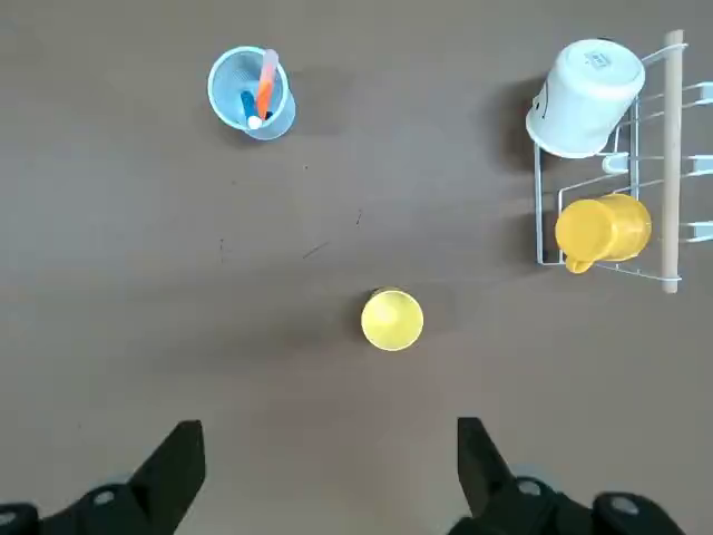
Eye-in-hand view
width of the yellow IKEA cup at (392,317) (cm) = 7.7
